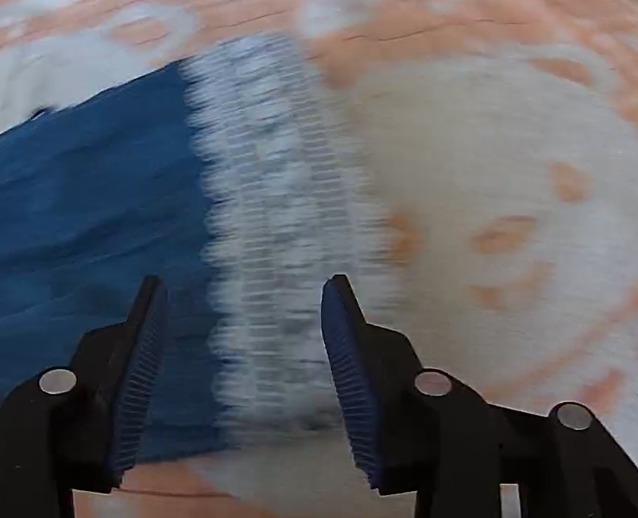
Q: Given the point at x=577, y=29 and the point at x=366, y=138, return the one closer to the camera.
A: the point at x=366, y=138
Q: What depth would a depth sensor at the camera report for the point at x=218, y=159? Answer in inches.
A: 9.1 inches
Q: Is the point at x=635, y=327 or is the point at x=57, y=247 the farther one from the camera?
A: the point at x=57, y=247
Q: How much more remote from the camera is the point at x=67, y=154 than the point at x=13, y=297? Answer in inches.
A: 1.4 inches
